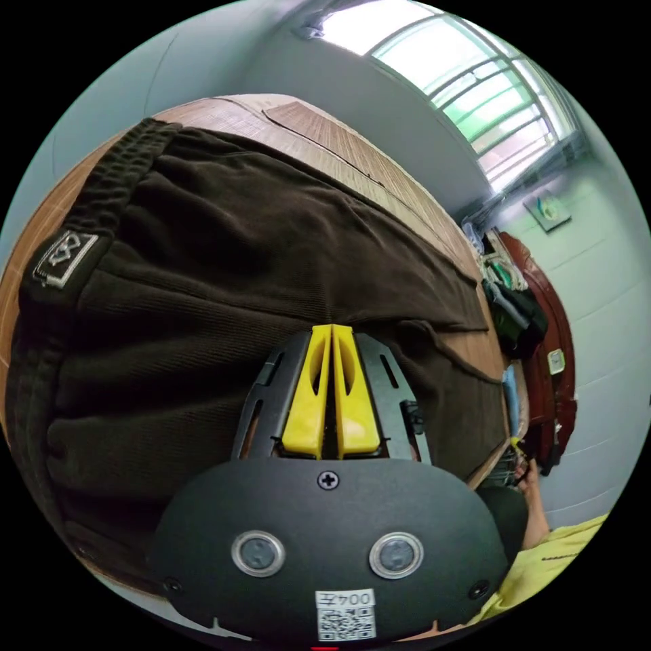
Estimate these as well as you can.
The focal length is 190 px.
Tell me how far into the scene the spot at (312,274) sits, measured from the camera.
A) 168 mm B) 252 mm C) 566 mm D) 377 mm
A)
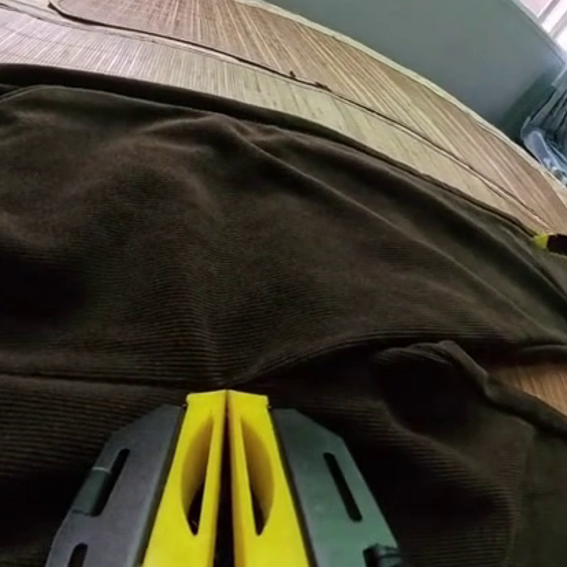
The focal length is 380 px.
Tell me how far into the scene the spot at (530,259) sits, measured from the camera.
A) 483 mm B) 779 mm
A)
